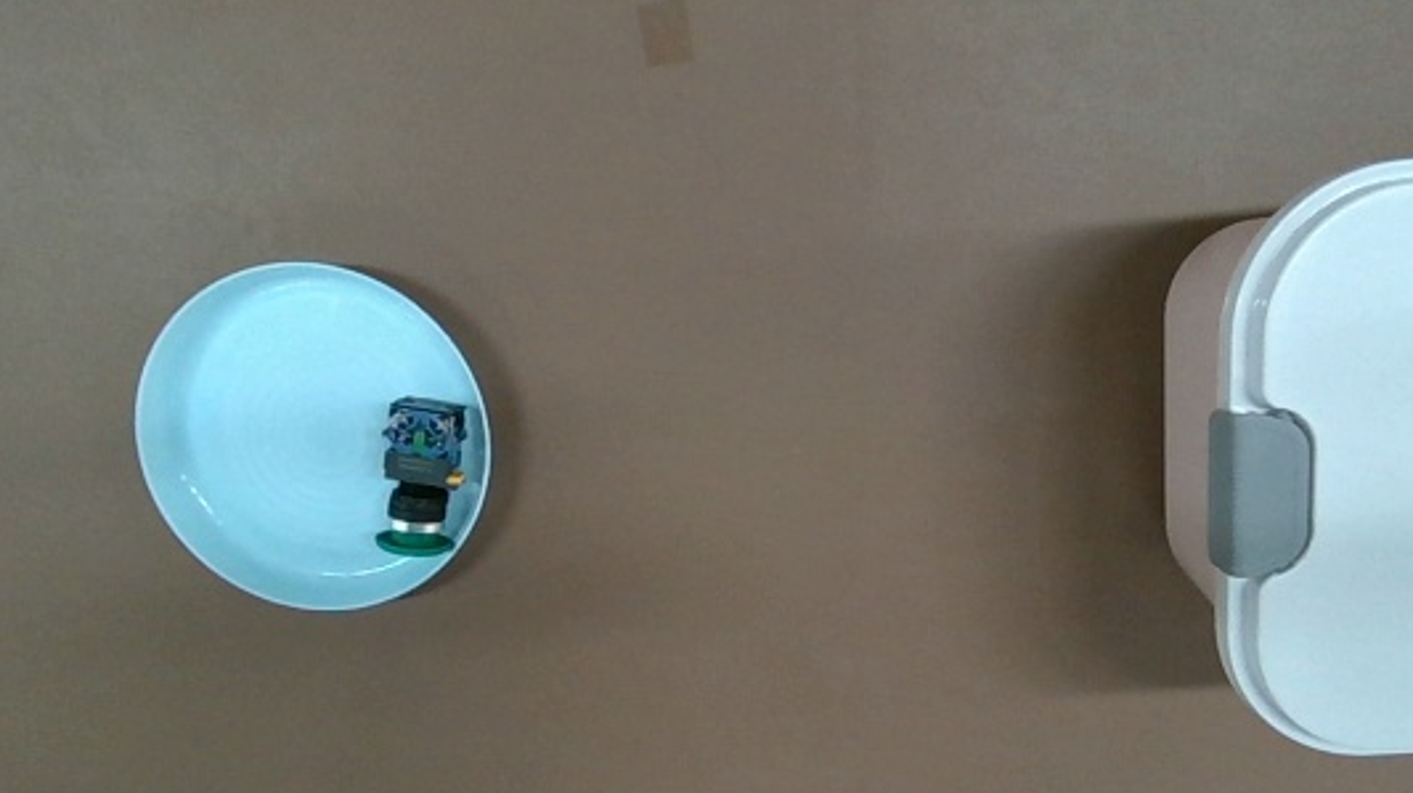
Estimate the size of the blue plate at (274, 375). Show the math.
Actual size ≈ 18.5 cm
Edge pixels: (136, 436), (489, 436)
Size in pixels = 489 − 136 = 353 px
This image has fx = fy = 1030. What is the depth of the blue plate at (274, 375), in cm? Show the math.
Distance = focal length × actual size ÷ size in pixels = 1030 × 18.5 ÷ 353 = 54.0 cm
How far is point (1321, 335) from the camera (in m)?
0.38
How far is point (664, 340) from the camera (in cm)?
53.4
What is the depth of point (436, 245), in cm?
52.5
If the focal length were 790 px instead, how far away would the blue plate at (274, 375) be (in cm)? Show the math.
Distance = focal length × actual size ÷ size in pixels = 790 × 18.5 ÷ 353 = 41.4 cm
